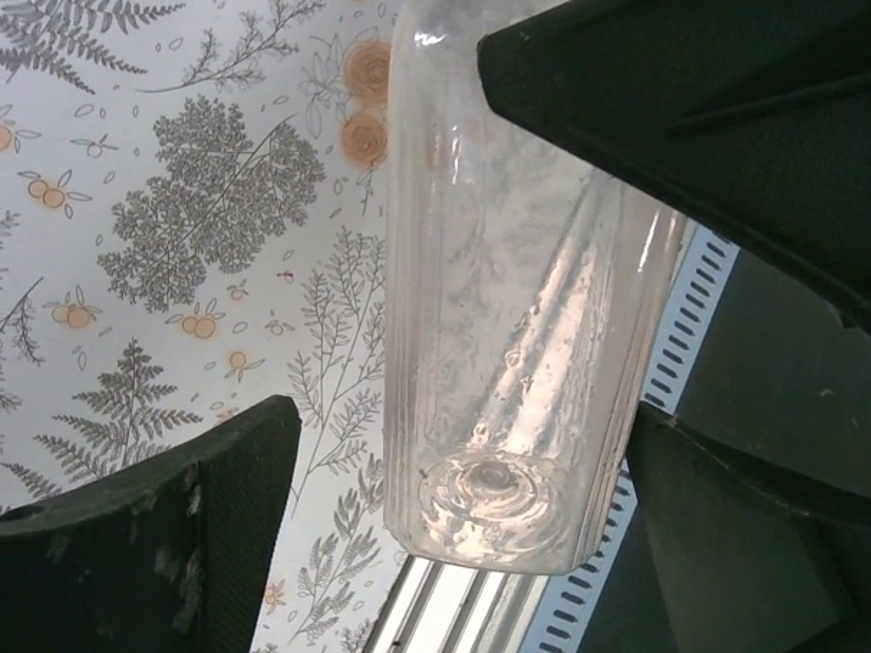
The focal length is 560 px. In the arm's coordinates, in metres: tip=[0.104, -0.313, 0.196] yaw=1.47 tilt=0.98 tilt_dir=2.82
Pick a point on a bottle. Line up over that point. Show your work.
Bottle: pixel (553, 381)
Spot straight below the gripper: (458, 409)
Error right in the image ≈ 0.016 m
Error up in the image ≈ 0.008 m
Image right, in the arm's axes = (cos(yaw), sin(yaw)) = (cos(1.47), sin(1.47)) = (0.101, 0.995)
Image up, in the arm's axes = (-sin(yaw), cos(yaw)) = (-0.995, 0.101)
Move = error right × image right + error up × image up = 0.016 × (0.101, 0.995) + 0.008 × (-0.995, 0.101) = (-0.006, 0.017) m
New position = tip + move = (0.104, -0.313) + (-0.006, 0.017) = (0.098, -0.296) m
Distance to move = √((-0.006)² + 0.017²) = 0.018 m
Already lined up (within 0.02 m)? 0.018 < 0.02, so yes
